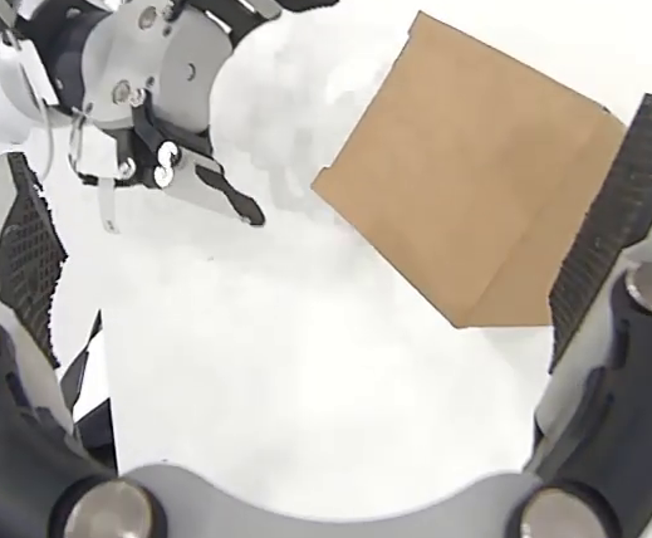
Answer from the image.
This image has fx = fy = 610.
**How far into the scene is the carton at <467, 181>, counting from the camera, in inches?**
The carton at <467, 181> sits about 7.7 inches away.

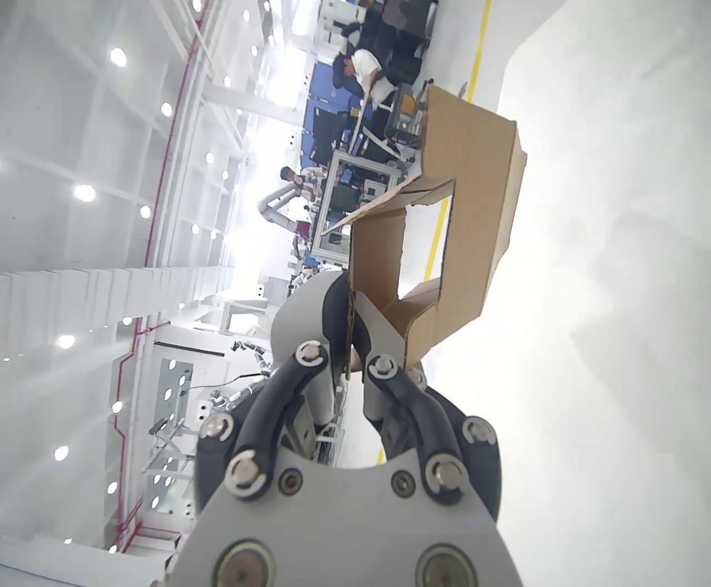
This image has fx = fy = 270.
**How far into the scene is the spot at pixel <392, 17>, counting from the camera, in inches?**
The spot at pixel <392, 17> sits about 122.6 inches away.

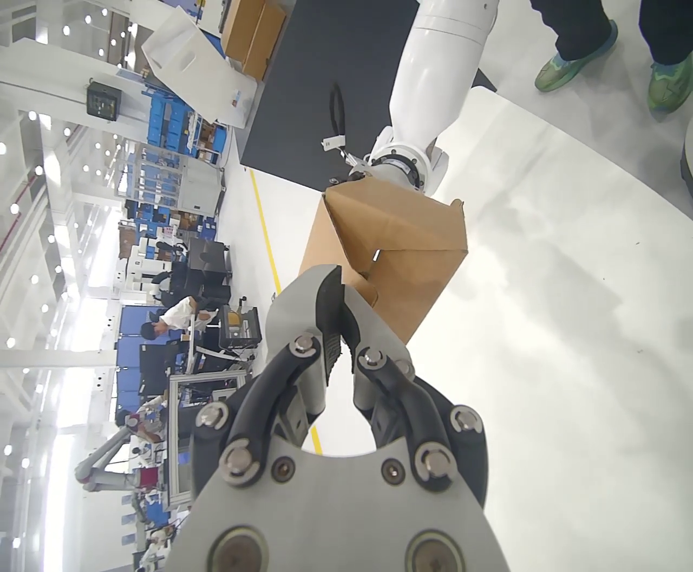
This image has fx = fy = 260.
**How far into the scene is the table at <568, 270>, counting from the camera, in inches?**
The table at <568, 270> sits about 13.6 inches away.

